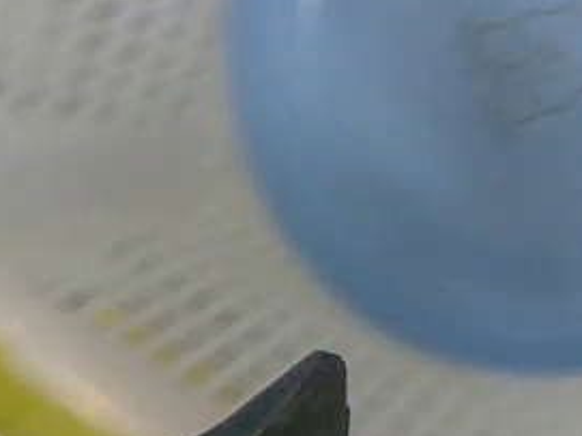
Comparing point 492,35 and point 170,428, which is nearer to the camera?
point 170,428

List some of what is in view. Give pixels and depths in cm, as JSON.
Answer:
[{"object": "blue plate", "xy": [557, 44], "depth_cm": 29.1}]

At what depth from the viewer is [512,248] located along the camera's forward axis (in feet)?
0.982

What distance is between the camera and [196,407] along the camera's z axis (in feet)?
0.816

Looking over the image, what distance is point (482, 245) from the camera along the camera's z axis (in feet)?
0.989

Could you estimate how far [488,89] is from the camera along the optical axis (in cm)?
30.2

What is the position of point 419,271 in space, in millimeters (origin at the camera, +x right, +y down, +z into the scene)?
(42, 18, 300)

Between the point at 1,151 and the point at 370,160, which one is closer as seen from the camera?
the point at 1,151

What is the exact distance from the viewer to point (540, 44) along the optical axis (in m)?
0.293

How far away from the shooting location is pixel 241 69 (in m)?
0.324

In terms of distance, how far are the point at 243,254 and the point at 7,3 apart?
10.1 cm

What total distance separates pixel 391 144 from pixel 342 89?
26 millimetres

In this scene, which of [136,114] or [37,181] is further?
[136,114]

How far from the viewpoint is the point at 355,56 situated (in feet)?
1.054

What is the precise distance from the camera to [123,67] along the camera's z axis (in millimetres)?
307

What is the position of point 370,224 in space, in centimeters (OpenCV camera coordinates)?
(2.7, 0.2, 30.8)

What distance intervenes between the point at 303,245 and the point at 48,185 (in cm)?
7.7

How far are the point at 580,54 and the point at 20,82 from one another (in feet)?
0.548
